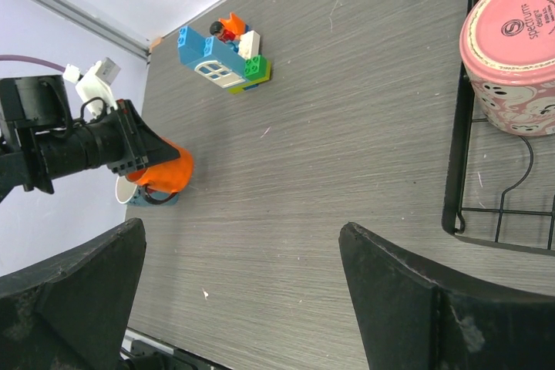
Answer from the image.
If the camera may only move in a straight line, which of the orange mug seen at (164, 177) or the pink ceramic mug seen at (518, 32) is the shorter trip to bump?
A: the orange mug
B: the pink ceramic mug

B: the pink ceramic mug

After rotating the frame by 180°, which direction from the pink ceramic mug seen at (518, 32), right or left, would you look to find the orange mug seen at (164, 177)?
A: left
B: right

B: right

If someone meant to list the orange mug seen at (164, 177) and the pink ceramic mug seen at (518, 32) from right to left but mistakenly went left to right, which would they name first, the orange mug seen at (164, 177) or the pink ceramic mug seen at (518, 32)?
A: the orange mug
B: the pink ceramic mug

A: the orange mug

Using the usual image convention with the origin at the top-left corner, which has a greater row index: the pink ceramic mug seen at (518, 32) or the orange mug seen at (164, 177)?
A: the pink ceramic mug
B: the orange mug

B: the orange mug

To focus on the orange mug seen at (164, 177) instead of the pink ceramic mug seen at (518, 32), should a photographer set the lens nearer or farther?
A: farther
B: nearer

A: farther

